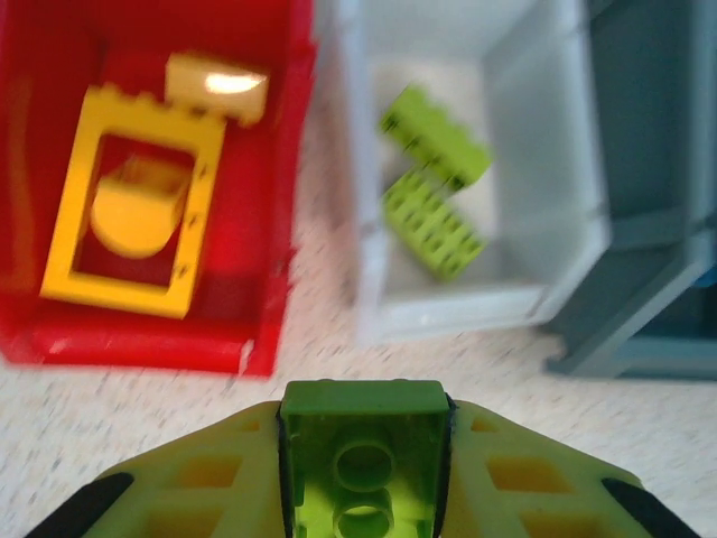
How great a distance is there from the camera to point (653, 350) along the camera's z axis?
0.23 metres

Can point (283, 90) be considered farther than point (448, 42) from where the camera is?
No

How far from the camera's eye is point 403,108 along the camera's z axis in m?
0.23

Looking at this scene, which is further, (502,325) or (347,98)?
(502,325)

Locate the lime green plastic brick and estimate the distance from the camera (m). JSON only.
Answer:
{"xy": [364, 472], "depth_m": 0.080}

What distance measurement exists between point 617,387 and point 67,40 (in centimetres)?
37.3

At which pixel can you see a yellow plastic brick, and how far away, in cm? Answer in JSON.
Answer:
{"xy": [219, 84], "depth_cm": 21.3}

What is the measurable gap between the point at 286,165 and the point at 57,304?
0.413 ft

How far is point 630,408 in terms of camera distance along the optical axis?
11.65 inches

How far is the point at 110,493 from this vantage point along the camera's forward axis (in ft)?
0.19

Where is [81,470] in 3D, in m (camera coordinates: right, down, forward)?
(-0.145, 0.105, 0.225)

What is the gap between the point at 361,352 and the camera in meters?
0.26

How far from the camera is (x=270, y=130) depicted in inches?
9.52

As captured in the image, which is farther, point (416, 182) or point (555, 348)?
point (555, 348)

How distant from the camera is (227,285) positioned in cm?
24.1

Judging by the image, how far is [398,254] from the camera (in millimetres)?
264

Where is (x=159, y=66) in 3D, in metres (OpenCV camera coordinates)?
(-0.109, -0.110, 0.236)

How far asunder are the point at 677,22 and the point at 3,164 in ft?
0.93

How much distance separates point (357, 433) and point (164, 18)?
8.33 inches
